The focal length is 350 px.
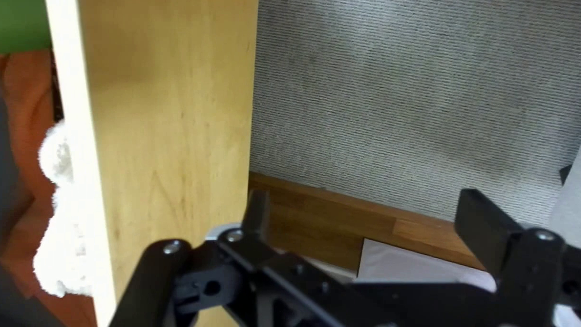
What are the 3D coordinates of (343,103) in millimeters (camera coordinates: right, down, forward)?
(136, -152, 889)

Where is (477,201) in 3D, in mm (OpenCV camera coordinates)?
(76, 16, 142)

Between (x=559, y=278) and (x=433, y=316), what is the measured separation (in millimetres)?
34

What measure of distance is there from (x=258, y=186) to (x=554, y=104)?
2.447ft

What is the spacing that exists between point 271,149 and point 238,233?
879 millimetres

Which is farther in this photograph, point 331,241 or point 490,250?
point 331,241

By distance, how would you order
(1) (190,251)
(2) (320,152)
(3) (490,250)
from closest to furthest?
1. (1) (190,251)
2. (3) (490,250)
3. (2) (320,152)

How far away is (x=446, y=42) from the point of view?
77.7 centimetres

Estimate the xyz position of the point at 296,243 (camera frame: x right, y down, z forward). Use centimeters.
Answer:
(1.7, 24.1, 105.2)

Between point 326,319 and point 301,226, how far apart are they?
971 mm

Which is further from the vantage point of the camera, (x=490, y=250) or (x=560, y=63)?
(x=560, y=63)

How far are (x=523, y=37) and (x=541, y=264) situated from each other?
82.3 cm

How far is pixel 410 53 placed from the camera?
0.803m

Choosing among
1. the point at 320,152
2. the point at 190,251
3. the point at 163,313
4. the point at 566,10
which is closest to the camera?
the point at 163,313

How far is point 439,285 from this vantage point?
9.4cm

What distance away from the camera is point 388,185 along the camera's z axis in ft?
3.064

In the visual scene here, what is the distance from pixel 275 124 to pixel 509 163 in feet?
1.931

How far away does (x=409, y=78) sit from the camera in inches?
32.40

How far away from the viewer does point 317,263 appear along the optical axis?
1.055m

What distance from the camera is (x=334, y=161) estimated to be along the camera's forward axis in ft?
3.127

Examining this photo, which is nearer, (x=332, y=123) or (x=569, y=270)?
(x=569, y=270)

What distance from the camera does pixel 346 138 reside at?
92.0 cm

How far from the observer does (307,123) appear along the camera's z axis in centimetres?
93.5
